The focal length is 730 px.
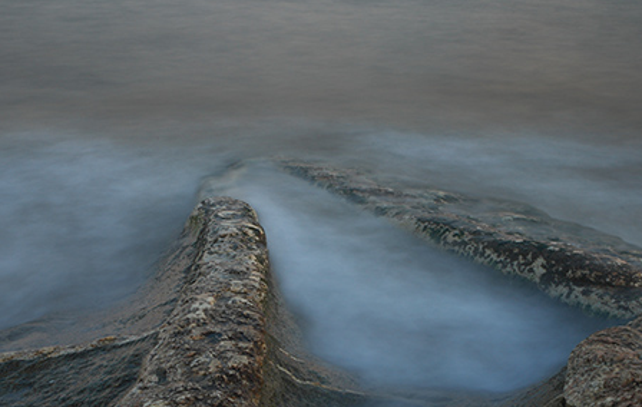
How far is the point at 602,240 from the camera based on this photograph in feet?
17.3

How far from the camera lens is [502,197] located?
678cm

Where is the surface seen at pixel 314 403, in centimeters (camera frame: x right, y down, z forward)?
(-2, 87, 319)

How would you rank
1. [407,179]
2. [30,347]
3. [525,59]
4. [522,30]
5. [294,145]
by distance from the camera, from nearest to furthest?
[30,347], [407,179], [294,145], [525,59], [522,30]

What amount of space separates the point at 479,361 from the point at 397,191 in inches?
106

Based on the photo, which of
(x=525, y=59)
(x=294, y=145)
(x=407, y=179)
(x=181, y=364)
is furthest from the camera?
(x=525, y=59)

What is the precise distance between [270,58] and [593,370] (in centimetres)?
1333

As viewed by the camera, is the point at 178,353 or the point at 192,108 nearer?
the point at 178,353

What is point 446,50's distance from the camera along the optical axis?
16052 mm

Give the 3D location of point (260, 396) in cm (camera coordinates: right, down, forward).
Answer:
(-22, 73, 279)

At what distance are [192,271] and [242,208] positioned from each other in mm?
964

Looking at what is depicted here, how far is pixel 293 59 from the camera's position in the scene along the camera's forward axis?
15.0 metres

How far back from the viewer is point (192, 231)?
505 cm

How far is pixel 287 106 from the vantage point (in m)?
10.9

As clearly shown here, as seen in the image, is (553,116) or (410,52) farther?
(410,52)

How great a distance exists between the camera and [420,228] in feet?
17.3

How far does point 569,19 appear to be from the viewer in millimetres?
21860

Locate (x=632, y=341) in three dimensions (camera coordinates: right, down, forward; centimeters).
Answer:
(130, 58, 290)

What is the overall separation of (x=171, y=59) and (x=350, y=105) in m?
5.49

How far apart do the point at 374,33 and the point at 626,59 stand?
264 inches

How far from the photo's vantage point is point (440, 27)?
20.0 metres

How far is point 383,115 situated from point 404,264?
18.4 ft

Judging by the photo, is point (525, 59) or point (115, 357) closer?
point (115, 357)
